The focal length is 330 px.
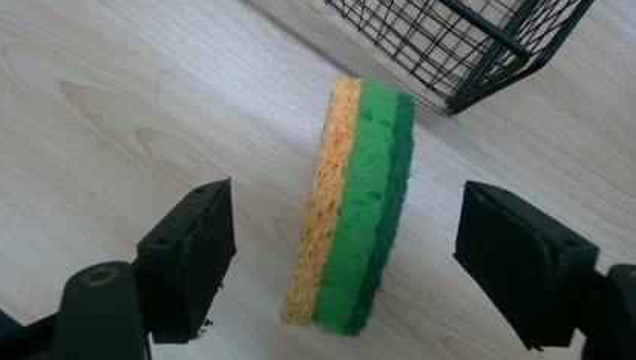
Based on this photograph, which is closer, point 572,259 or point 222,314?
point 572,259

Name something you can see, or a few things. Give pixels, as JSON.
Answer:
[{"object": "sponge", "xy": [353, 218]}]

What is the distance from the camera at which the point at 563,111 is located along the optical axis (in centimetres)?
19.2

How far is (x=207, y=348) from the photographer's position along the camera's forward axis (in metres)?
0.190

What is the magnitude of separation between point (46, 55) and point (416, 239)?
0.246m

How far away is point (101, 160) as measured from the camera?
19.6 centimetres

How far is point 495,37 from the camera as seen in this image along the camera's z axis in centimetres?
11.5

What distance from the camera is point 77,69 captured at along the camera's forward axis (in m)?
0.198

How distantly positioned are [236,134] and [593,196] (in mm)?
209

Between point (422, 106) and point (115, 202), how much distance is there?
0.189 metres

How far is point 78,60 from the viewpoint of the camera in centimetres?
19.8

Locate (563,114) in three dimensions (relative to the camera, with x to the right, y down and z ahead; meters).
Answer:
(0.142, -0.038, 0.192)

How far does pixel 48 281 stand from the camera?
0.193 meters

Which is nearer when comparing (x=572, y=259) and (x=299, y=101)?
(x=572, y=259)

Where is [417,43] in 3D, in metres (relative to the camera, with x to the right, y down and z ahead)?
(0.058, -0.080, 0.195)

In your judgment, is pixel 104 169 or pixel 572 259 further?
pixel 104 169

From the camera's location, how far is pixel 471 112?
0.634ft
